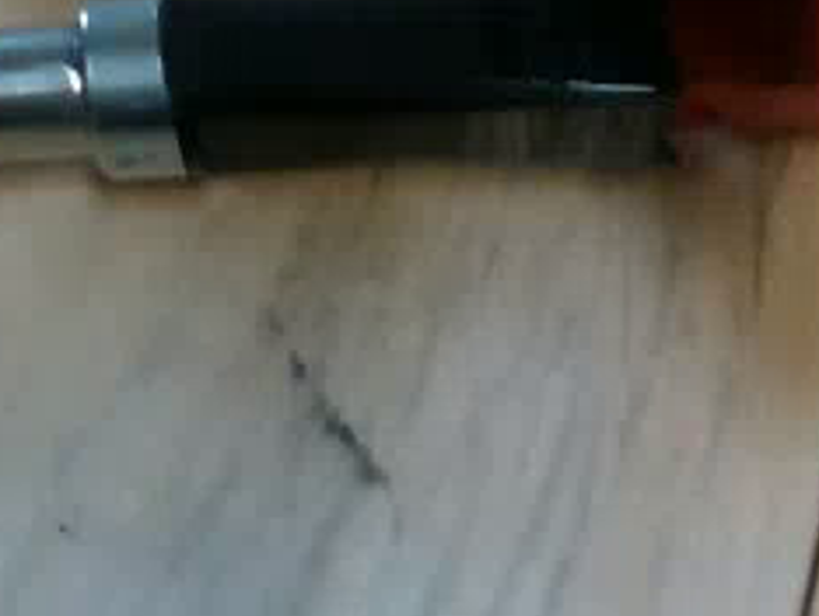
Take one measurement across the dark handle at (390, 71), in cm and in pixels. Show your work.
Real size ≈ 7.1 cm
Edges: (169, 88), (668, 50)
Size in pixels = √((668 − 169)² + (88 − 50)²) = 500 px
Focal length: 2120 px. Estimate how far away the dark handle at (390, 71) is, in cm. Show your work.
Distance = focal length × real size / size in pixels = 2120 × 7.1 / 500 = 30.1 cm
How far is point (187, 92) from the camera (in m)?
0.30
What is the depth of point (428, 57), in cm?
30.7
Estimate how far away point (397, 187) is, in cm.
32.1
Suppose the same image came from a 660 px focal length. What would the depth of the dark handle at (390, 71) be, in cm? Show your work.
Distance = focal length × real size / size in pixels = 660 × 7.1 / 500 = 9.4 cm
